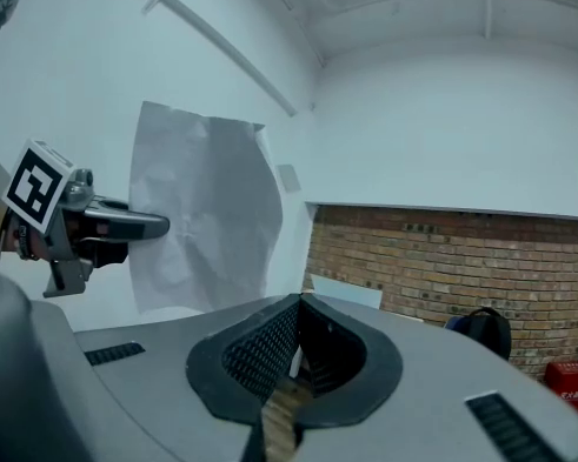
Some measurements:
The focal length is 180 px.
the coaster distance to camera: no coaster in this image
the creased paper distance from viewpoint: 22.3cm
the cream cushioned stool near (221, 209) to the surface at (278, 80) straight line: not in this picture
